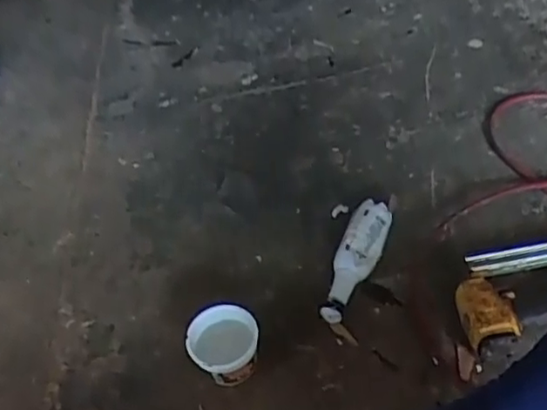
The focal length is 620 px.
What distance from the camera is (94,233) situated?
3.571ft

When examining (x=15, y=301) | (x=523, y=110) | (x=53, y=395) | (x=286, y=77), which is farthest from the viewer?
(x=286, y=77)

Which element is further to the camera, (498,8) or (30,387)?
(498,8)

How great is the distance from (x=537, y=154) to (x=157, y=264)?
663 millimetres

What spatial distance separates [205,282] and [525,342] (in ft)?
1.488

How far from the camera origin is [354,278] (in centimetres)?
90.6

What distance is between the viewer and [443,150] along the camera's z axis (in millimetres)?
1084

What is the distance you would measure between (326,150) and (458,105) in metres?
0.265

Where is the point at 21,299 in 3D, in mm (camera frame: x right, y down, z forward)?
(-406, 153, 1008)

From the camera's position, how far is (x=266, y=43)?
4.817 ft

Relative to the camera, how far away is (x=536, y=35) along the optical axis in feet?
4.156

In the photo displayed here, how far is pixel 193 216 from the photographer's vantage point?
1090 mm

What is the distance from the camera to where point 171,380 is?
0.885m

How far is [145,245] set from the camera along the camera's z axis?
1.065m

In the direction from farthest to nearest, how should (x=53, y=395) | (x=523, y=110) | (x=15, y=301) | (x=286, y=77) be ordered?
1. (x=286, y=77)
2. (x=523, y=110)
3. (x=15, y=301)
4. (x=53, y=395)

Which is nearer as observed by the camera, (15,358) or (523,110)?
(15,358)

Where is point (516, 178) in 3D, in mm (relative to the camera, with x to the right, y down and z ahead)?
(394, -42, 1007)

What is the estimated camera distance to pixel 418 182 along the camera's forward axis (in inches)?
41.61

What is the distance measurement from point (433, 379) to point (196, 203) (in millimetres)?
508

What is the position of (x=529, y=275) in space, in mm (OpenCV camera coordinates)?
(365, 101, 887)

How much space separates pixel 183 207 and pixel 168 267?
0.140 meters

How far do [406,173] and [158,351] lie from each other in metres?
0.505

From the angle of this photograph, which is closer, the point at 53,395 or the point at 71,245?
the point at 53,395
